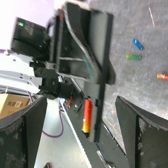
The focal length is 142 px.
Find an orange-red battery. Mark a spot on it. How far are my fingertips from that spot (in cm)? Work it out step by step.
Where the fingertips would meet: at (80, 98), depth ≈ 14.9 cm
Orange-red battery: at (87, 115), depth ≈ 17.6 cm
Forward = object depth − fingertip depth = 17.6 − 14.9 = 2.7 cm
Right of the fingertips ≈ 0.8 cm
Down from the fingertips ≈ 2.4 cm
Straight-line distance = √(forward² + right² + down²) = √(2.7² + 0.8² + 2.4²) = 3.7 cm
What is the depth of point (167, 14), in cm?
34.1
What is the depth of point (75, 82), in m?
0.583
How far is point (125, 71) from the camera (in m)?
0.400
